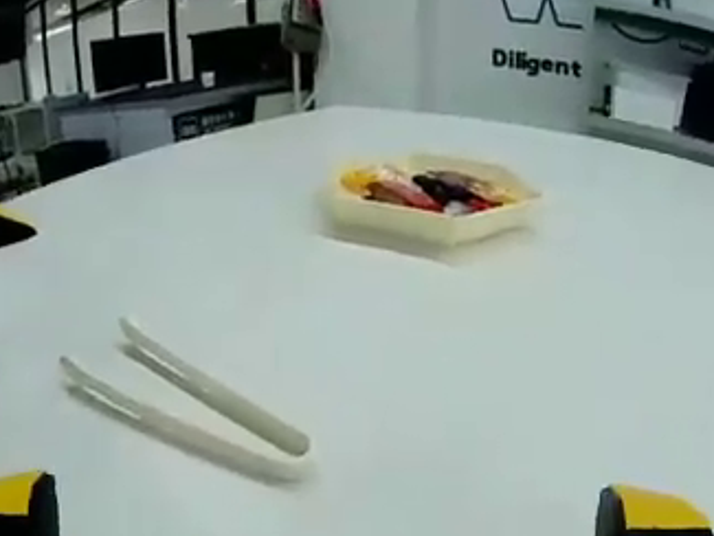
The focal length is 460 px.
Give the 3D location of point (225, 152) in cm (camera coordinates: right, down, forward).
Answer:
(-21.5, -19.2, 72.8)

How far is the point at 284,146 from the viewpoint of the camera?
30.01 inches

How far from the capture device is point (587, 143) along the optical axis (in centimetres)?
89.3

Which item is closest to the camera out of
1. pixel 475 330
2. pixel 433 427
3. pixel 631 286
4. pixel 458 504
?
pixel 458 504

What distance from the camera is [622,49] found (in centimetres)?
206.6

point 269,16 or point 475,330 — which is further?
point 269,16

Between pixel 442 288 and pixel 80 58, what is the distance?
230.57 inches

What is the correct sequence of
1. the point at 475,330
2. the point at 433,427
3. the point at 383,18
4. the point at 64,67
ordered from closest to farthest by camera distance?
the point at 433,427
the point at 475,330
the point at 383,18
the point at 64,67

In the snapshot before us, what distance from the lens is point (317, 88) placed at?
2.740 meters

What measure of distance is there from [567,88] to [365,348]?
8.629 feet

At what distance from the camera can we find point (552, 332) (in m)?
0.267

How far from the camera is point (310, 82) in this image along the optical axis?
273.8cm

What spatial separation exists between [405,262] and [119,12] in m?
5.166

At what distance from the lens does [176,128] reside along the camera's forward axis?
210.1cm

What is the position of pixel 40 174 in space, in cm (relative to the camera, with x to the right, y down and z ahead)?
(-185.5, -57.2, 224.3)

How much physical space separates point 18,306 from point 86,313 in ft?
0.228

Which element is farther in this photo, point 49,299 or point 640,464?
point 49,299

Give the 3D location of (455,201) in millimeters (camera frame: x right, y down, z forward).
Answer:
(89, -60, 406)

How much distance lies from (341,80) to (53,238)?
2514 millimetres

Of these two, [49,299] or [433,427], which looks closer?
[433,427]

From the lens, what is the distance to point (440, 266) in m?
0.349

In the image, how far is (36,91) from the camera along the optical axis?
458.5 centimetres

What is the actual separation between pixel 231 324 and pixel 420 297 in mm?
124
